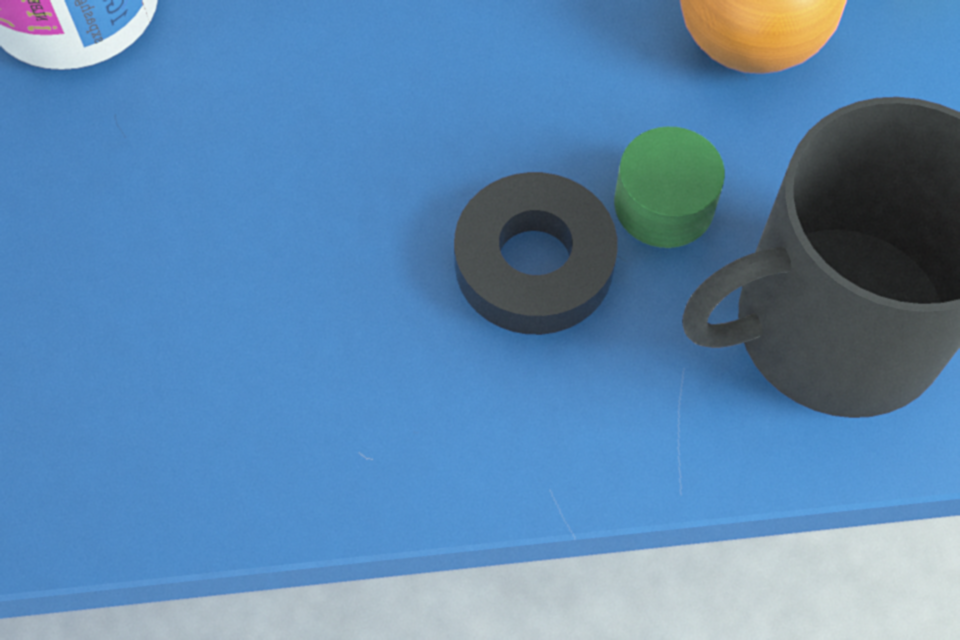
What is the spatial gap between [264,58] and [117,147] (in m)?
0.082

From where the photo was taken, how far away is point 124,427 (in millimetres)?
581

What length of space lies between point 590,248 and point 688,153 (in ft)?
0.200

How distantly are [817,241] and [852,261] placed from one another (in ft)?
0.057

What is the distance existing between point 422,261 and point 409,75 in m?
0.100

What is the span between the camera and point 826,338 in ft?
1.740

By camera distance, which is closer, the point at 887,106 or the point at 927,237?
the point at 887,106

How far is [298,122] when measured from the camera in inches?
25.46

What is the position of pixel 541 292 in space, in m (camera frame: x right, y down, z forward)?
(0.026, -0.012, 0.587)

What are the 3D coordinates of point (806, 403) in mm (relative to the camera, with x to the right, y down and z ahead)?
(137, 35, 583)

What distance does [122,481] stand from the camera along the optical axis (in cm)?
57.1

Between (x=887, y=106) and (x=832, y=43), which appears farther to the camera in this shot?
(x=832, y=43)

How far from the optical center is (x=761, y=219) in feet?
2.050

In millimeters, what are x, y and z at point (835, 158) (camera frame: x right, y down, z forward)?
(143, -65, 559)

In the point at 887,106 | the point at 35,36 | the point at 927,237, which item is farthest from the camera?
the point at 35,36

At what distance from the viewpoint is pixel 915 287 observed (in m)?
0.606

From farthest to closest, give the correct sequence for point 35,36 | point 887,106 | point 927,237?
point 35,36, point 927,237, point 887,106

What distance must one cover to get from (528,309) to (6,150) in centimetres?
25.6

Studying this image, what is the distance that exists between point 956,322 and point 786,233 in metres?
0.069

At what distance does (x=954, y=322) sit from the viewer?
50.4 cm

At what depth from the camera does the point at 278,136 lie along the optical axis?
643mm

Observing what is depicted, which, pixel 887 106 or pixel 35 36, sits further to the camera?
pixel 35 36

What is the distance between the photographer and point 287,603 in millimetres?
1499
